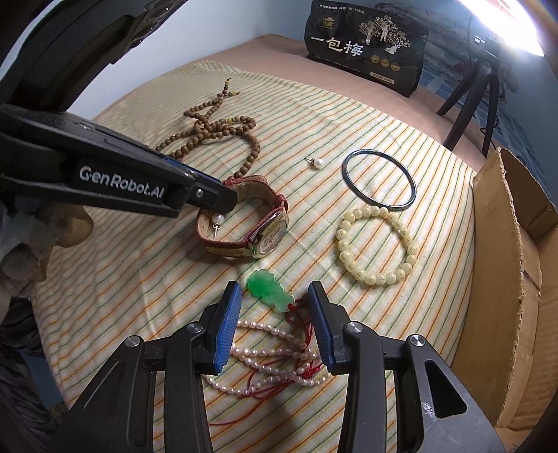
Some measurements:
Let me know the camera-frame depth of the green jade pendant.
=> 123 millimetres
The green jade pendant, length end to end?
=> 28 millimetres
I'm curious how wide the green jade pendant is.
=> 15 millimetres
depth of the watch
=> 125 millimetres
